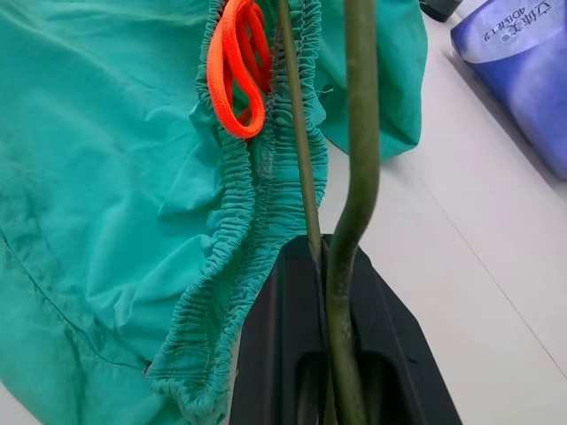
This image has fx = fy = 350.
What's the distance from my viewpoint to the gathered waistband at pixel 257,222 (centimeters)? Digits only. 12.0
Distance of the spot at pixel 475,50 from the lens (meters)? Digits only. 0.444
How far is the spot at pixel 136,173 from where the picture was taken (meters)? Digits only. 0.181
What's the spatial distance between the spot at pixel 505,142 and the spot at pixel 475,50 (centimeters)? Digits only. 12.4
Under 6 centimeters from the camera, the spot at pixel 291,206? No
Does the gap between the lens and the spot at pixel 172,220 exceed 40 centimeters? No
